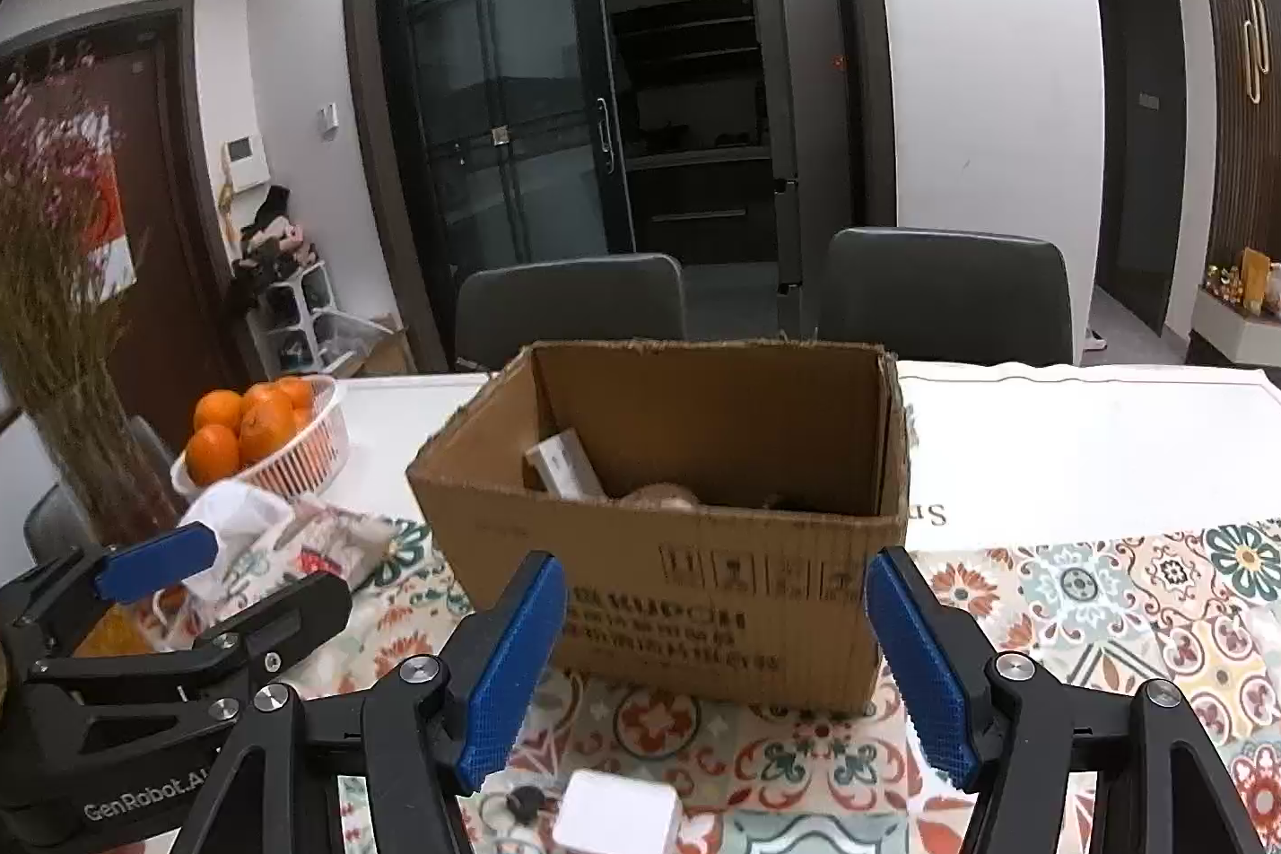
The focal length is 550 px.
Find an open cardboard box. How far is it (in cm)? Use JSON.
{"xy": [706, 605], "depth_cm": 22.6}
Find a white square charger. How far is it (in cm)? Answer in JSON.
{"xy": [621, 820], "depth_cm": 20.1}
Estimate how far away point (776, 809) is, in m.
0.22
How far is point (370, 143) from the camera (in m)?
1.33
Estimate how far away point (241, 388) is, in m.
1.45
